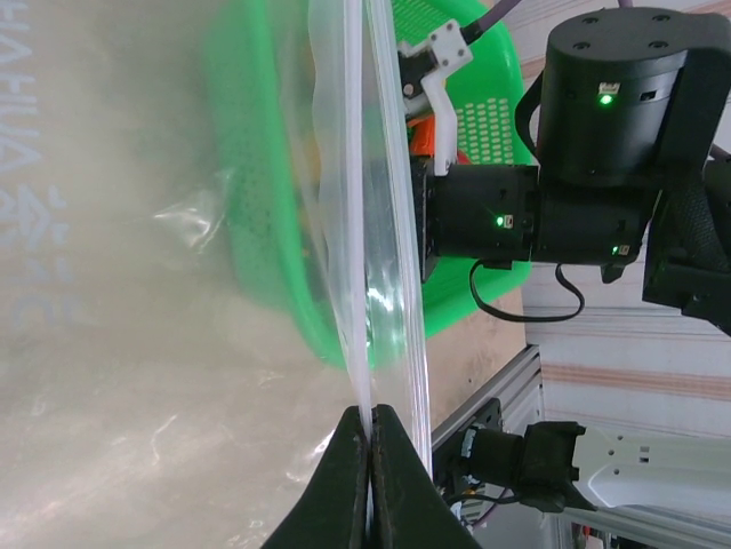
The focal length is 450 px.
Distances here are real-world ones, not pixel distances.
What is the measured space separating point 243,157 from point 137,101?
0.07 metres

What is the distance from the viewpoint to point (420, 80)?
238 mm

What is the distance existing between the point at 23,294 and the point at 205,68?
0.17 metres

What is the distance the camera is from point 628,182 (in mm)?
206

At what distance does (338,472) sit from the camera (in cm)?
6.7

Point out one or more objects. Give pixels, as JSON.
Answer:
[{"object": "pale zipper strip", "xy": [355, 229]}]

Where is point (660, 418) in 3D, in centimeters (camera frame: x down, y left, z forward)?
(23.3, -47.8, 70.2)

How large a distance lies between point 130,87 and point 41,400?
17.3 cm

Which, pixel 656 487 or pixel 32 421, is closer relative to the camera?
pixel 32 421

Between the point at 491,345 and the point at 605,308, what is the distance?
0.770ft

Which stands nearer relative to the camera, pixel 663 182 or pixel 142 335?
pixel 663 182

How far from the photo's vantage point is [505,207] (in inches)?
9.38

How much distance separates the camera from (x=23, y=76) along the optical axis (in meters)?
0.21

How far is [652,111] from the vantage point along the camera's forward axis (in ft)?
0.59

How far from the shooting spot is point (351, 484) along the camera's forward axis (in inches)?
2.51

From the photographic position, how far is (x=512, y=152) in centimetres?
49.1

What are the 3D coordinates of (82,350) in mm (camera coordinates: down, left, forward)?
(41, 144, 228)

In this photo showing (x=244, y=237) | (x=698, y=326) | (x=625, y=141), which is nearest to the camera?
(x=625, y=141)
